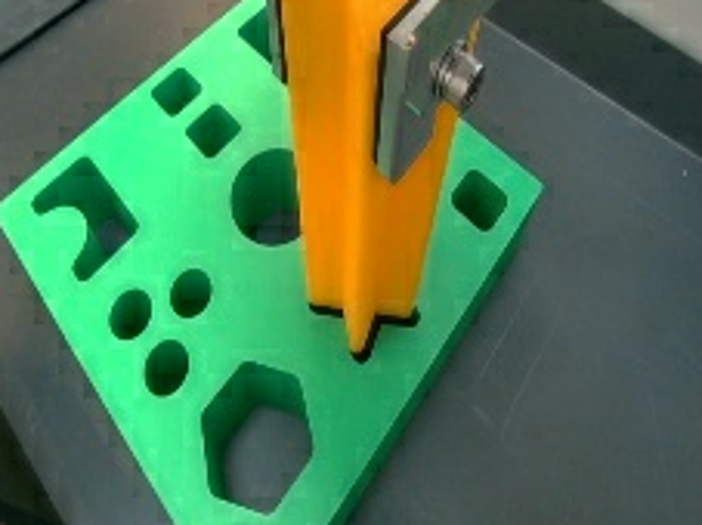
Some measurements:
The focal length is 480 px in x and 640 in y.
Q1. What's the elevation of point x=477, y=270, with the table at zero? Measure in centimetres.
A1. 5

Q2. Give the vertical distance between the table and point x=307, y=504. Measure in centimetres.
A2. 5

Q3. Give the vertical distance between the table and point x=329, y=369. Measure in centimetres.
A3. 5

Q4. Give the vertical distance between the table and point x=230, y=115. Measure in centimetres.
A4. 5

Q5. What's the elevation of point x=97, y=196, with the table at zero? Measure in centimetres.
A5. 2

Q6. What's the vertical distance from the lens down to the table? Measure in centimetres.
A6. 27

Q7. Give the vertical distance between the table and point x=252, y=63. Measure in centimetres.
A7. 5

